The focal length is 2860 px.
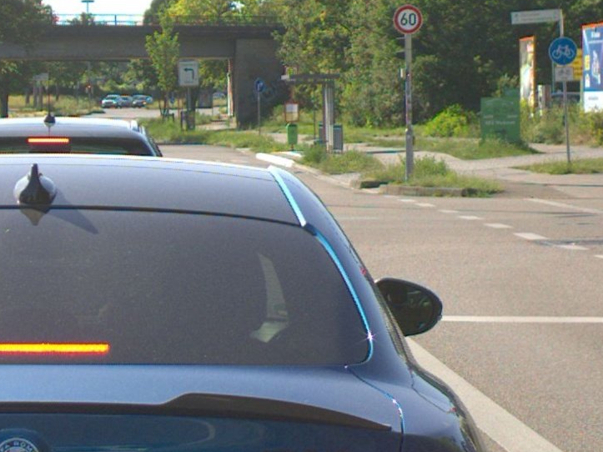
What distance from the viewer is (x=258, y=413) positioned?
4.75 metres

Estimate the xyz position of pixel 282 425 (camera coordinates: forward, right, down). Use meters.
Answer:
(4.81, -0.03, 0.33)

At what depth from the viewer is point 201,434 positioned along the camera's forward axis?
4.64m

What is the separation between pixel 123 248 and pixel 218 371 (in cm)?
45

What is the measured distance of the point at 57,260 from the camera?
5243 mm

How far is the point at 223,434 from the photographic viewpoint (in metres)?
4.62

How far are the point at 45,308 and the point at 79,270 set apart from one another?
0.47 m

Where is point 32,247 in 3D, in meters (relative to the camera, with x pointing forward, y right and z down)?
(4.64, -0.44, 0.03)

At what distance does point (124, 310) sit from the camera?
512 cm

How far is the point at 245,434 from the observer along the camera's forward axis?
4.62 metres

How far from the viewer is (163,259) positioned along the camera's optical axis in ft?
17.2

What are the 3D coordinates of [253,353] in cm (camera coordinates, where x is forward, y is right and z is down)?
(507, -8, 22)

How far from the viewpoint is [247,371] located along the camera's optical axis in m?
4.94

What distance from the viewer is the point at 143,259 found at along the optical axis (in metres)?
5.21
